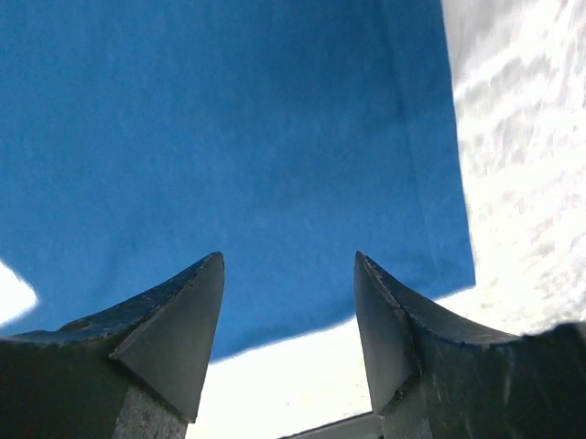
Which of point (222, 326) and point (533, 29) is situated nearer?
point (533, 29)

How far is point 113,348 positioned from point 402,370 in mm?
58

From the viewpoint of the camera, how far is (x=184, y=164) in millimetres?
184

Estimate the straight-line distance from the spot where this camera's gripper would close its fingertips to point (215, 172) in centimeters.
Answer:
7.0

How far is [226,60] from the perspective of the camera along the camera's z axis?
15.6 centimetres

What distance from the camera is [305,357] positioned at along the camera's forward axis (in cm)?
30.7

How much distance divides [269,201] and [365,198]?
0.183ft

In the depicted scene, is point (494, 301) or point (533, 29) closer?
point (533, 29)

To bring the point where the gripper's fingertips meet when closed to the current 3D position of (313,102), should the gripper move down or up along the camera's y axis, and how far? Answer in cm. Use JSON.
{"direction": "up", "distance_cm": 7.3}

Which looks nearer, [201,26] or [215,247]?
[201,26]

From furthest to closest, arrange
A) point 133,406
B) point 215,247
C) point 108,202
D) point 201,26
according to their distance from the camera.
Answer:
point 215,247 > point 108,202 > point 201,26 > point 133,406

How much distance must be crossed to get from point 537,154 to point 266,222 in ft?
0.530

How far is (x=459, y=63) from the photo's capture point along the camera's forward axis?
168 millimetres

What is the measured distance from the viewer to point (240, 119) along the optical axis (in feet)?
0.568

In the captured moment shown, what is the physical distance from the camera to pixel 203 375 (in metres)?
0.121

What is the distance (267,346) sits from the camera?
29.0 cm

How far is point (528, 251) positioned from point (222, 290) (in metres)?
0.225

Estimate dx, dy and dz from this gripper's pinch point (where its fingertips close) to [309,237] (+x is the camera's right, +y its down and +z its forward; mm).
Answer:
(11, -6, 75)

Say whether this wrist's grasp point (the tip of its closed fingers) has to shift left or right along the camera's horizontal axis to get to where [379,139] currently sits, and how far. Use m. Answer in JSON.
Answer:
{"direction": "right", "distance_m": 0.047}

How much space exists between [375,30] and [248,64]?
0.188 ft

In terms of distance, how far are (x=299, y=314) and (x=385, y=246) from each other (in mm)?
85

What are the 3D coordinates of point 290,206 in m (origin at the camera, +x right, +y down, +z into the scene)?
(-0.006, -0.007, 0.208)

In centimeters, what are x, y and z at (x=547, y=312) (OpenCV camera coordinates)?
(21.4, 8.2, 30.9)

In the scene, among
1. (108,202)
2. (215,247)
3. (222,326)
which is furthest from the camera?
(222,326)

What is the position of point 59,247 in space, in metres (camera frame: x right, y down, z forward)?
(-0.139, 0.017, 0.206)

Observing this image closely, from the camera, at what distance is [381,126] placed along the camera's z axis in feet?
0.604

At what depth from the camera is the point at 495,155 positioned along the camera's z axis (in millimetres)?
202
